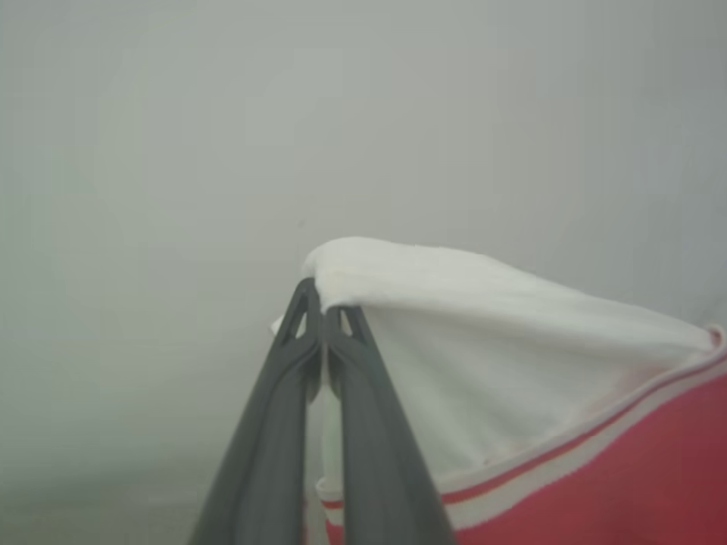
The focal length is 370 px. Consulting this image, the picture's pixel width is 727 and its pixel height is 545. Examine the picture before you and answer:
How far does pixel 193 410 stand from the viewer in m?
0.493

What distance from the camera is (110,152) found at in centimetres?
37.1

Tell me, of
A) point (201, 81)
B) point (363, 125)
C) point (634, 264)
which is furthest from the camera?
point (634, 264)

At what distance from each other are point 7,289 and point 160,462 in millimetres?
303

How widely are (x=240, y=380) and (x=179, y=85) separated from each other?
1.188ft

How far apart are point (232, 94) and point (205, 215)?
0.445 feet

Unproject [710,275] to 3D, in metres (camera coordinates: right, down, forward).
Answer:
(0.548, 0.006, 0.600)

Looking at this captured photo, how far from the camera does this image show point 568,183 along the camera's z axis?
0.482m

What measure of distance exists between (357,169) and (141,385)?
38.3 cm

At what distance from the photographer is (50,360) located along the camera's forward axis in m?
0.411

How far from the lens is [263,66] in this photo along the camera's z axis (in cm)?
36.3

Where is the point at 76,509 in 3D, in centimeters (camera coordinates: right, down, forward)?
(-28.3, 23.5, 34.5)

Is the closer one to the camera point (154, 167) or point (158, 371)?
point (154, 167)

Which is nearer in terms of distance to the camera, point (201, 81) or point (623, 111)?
point (201, 81)

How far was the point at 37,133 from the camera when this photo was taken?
13.33 inches

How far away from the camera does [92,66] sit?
0.324 metres

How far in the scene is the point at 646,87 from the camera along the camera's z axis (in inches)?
17.77
